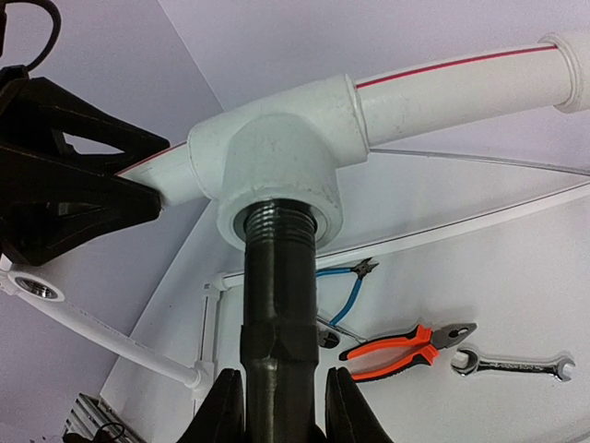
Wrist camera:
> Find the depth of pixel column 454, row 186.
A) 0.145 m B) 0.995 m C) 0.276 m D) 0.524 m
D)
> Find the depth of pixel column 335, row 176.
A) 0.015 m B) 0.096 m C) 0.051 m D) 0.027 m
B)
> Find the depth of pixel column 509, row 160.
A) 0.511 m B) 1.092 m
A)
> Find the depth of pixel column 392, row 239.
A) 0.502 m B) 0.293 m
A)
